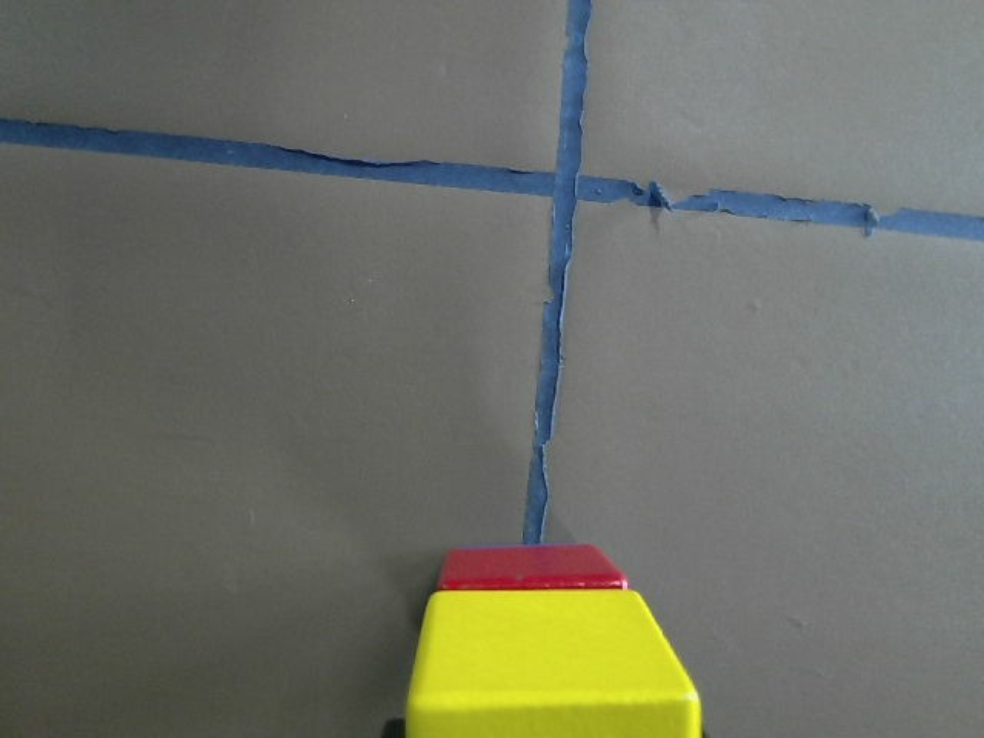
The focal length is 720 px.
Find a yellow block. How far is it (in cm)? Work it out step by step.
Position in the image: (480, 657)
Endpoints: (415, 663), (680, 663)
Apparent size = 680 - 415 = 265 px
Actual size: about 5.9 cm
Distance = focal length * actual size / apparent size = 720 * 5.9 / 265 = 16.0 cm
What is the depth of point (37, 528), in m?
0.273
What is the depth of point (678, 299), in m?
0.288
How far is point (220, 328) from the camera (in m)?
0.280
